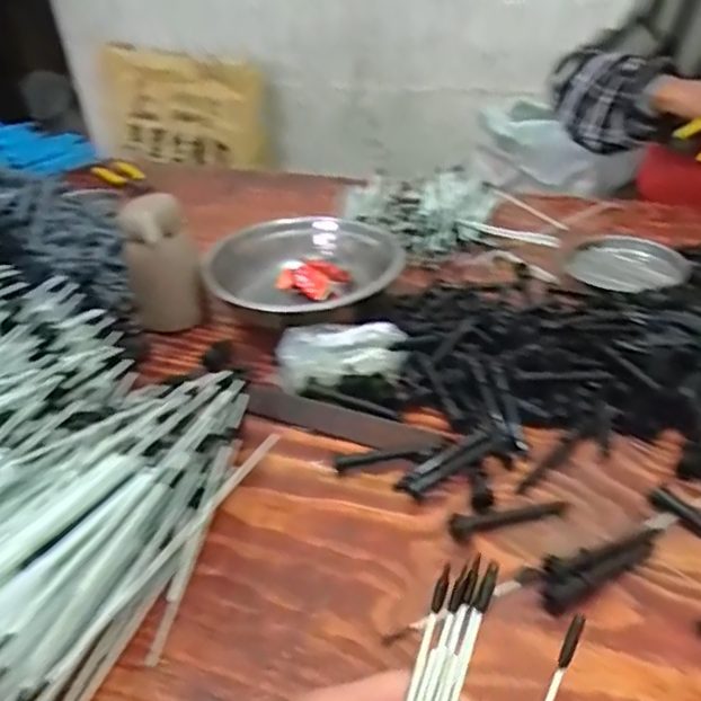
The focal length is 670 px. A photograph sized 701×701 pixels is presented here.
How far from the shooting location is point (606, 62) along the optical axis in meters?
1.11

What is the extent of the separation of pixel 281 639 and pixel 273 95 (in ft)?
7.14

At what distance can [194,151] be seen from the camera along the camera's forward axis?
233.9 cm

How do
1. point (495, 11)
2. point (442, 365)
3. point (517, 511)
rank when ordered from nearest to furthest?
point (517, 511) → point (442, 365) → point (495, 11)

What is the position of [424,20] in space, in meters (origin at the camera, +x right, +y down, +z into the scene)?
(0.208, -0.931, 1.895)

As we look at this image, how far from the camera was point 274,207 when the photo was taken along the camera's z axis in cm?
116.5

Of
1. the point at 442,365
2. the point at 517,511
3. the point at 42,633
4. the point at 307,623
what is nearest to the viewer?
the point at 42,633

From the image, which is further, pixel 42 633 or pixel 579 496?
pixel 579 496

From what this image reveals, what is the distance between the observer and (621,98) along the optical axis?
3.539 feet

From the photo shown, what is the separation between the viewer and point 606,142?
1111 mm

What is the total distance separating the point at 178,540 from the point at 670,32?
3.772 ft

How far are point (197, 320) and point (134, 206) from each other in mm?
169

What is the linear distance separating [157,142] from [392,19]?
97.1 centimetres

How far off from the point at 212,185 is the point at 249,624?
0.78m

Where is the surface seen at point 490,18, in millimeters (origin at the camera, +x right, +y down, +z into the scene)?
(383, -907, 1834)

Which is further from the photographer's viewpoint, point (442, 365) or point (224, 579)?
point (442, 365)

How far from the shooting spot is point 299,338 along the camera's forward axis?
668 mm

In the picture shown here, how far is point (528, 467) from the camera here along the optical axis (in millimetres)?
556

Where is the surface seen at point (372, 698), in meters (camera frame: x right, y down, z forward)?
(0.008, 0.133, 0.257)

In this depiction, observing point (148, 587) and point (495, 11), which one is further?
point (495, 11)

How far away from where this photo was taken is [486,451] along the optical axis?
1.807 ft

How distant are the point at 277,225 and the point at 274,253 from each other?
1.33 inches

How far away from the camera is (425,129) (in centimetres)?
193.1
